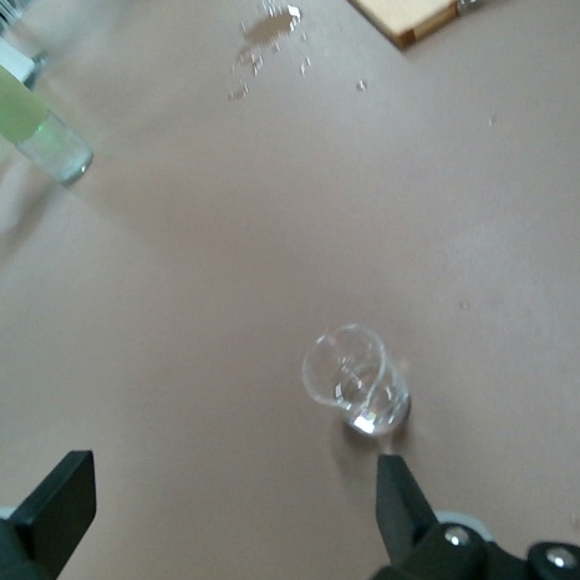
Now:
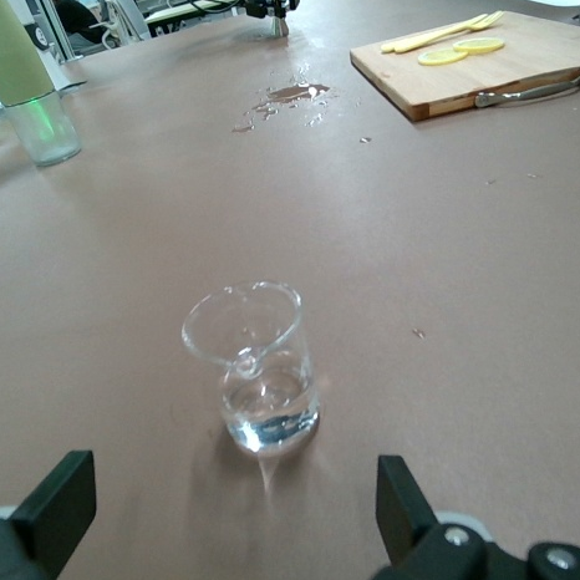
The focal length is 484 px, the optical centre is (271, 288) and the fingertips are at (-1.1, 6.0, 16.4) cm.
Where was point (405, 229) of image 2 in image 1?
[427, 196]
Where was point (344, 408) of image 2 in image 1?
[424, 383]
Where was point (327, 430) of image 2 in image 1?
[418, 403]
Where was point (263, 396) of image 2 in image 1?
[363, 389]
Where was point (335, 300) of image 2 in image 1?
[389, 287]
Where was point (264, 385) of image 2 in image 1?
[361, 381]
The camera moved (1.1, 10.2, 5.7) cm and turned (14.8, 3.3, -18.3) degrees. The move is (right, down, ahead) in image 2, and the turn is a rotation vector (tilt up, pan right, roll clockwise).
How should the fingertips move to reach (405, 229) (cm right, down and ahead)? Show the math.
Same point in image 1: (427, 196)
Lens distortion: small
With the camera's turn undone = (427, 196) rotated by (-14.8, -3.3, 18.3) degrees = (398, 369)
Disparity in y = 369 - 229 = 140 px
Pixels from centre = 369 - 288 = 81 px
Depth = (focal length * move down - pixels from centre * move ahead) / disparity = (484 * 10.2 - 81 * 5.7) / 140 = (4936.8 - 461.7) / 140 = 4475.1 / 140 = 32.0 cm
Right of the camera = (x - centre x) * depth / focal length = (405 - 271) * 32.0 / 484 = 8.9 cm
Down from the camera = (y - centre y) * depth / focal length = (229 - 288) * 32.0 / 484 = -3.9 cm
From the fingertips = (right, down, depth) - fingertips = (8.9, -3.9, 32.0) - (-1.1, 6.0, 16.4) = (10.0, -9.9, 15.6) cm
If I closed now, would that point be between the fingertips? no
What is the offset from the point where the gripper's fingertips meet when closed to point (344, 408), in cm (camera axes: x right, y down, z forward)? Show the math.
Same point in image 1: (424, 383)
Lens distortion: small
With the camera's turn undone = (424, 383) rotated by (-14.8, -3.3, 18.3) degrees = (347, 563)
Disparity in y = 563 - 408 = 155 px
Pixels from centre = 563 - 288 = 275 px
Depth = (focal length * move down - pixels from centre * move ahead) / disparity = (484 * 10.2 - 275 * 5.7) / 155 = (4936.8 - 1567.5) / 155 = 3369.3 / 155 = 21.7 cm
Right of the camera = (x - centre x) * depth / focal length = (344 - 271) * 21.7 / 484 = 3.3 cm
Down from the camera = (y - centre y) * depth / focal length = (408 - 288) * 21.7 / 484 = 5.4 cm
From the fingertips = (right, down, depth) - fingertips = (3.3, 5.4, 21.7) - (-1.1, 6.0, 16.4) = (4.4, -0.6, 5.3) cm
If I closed now, would that point be between the fingertips? no
